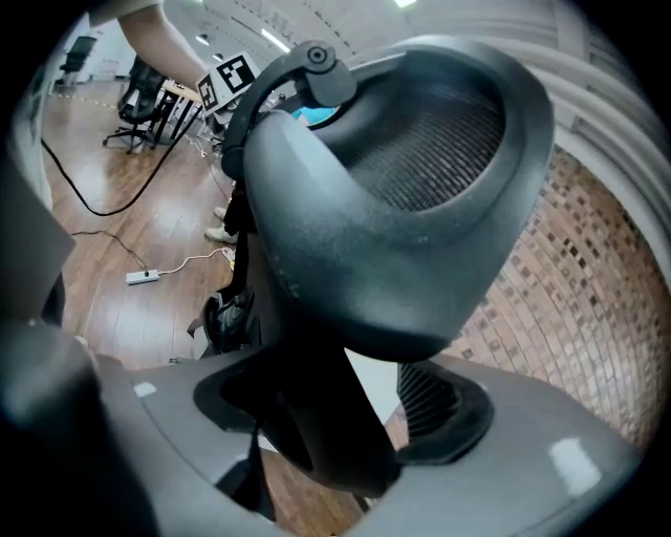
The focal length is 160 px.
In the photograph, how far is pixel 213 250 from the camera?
1205mm

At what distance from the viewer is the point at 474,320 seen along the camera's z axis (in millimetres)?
566

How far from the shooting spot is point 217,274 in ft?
3.646

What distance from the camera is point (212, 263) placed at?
3.702 feet

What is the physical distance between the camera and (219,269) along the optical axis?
1.151 m
